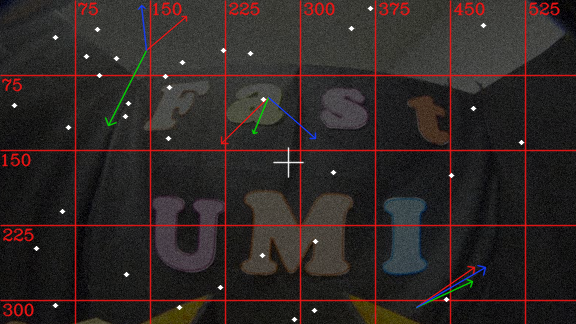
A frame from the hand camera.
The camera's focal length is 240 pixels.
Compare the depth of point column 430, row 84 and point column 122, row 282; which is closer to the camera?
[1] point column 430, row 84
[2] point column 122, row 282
2

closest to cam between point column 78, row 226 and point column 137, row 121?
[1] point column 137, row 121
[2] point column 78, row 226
2

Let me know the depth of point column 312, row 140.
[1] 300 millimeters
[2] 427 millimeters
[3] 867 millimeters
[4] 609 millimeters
3

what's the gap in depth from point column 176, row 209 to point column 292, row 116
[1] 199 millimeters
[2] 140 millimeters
2

